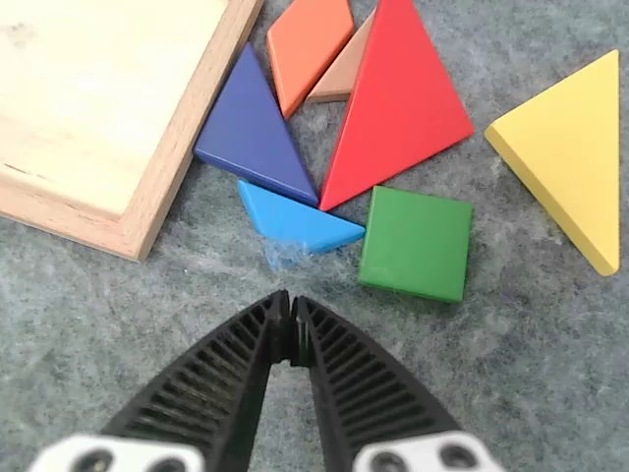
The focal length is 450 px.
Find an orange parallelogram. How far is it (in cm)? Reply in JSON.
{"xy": [307, 46], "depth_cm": 17.0}
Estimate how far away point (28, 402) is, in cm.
13.7
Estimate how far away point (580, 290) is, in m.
0.160
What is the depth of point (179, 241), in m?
0.155
